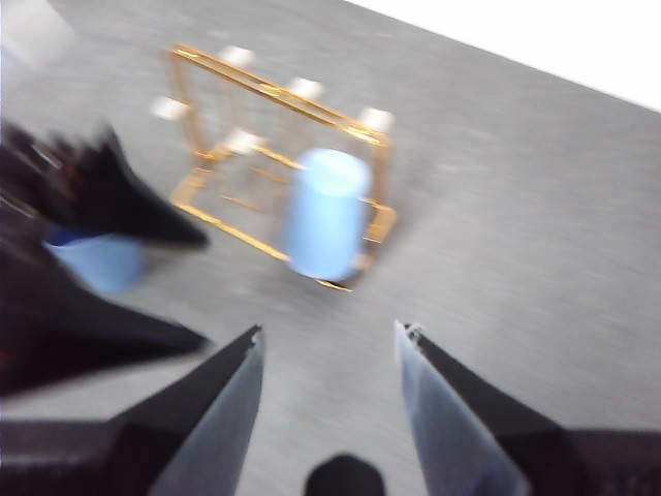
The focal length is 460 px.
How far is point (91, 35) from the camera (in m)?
0.69
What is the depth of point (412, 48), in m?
0.73
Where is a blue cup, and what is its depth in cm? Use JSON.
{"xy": [326, 216], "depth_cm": 39.5}
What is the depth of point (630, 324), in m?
0.50
